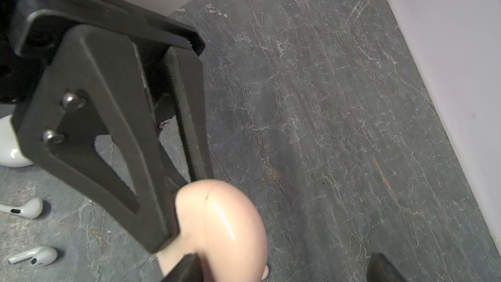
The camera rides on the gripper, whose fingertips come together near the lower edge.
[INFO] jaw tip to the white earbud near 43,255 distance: 0.235 m
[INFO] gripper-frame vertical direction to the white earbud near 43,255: down
